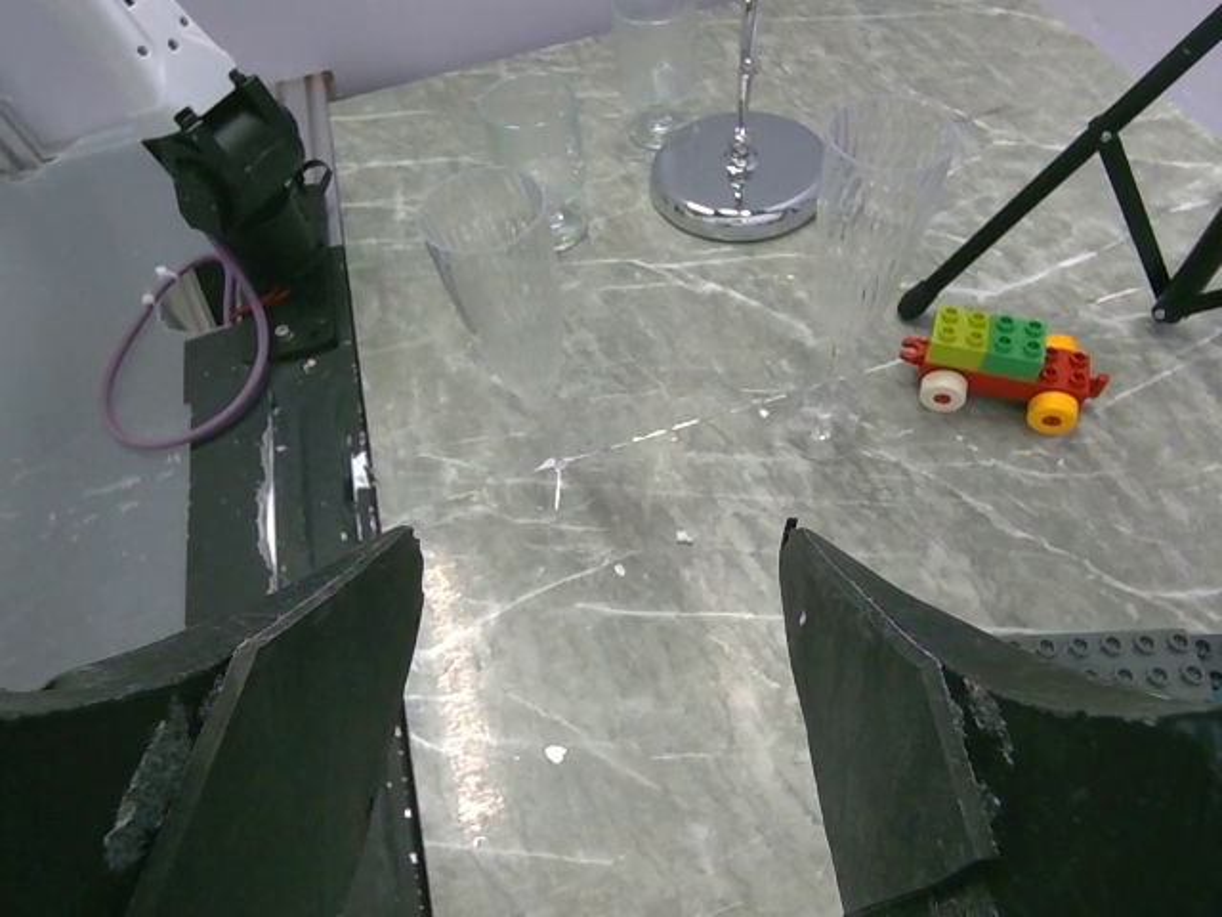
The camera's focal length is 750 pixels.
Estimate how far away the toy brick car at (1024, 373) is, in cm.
44.1
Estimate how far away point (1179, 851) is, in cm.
4.6
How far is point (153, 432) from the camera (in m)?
0.52
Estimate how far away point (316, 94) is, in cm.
75.7
